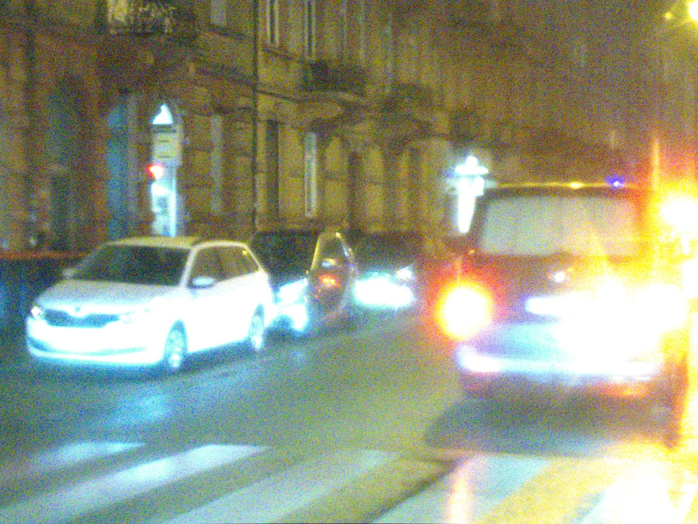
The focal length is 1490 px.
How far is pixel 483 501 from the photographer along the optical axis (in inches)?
327

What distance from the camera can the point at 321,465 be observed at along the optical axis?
9.36 metres

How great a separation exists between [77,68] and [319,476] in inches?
599

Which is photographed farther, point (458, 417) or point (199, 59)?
point (199, 59)

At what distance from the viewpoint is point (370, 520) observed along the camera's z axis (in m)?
7.76

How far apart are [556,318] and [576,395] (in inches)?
25.3

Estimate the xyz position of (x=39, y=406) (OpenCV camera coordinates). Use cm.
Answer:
(-277, 128, 1337)

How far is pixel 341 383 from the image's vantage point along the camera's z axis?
47.9ft

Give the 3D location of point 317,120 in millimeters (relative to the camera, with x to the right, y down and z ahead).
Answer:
(-714, -3208, 34078)

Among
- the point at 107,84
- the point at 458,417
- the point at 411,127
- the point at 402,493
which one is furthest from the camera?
the point at 411,127

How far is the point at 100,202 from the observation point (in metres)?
24.3

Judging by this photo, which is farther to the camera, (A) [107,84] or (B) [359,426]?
(A) [107,84]

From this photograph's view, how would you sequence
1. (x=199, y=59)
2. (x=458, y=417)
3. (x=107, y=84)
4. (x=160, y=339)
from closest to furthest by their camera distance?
(x=458, y=417) → (x=160, y=339) → (x=107, y=84) → (x=199, y=59)

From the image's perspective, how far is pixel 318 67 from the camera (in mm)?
34077

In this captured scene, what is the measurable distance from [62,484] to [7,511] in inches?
37.0

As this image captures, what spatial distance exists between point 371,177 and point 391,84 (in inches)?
106

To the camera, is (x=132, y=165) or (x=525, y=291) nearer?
(x=525, y=291)

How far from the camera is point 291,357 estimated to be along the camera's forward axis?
59.8 feet

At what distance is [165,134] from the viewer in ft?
85.5

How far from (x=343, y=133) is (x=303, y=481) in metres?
27.4

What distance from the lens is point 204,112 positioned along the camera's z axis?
27.9m

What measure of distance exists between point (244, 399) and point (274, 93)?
62.3 ft

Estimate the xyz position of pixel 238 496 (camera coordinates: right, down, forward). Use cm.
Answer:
(-61, 128, 825)
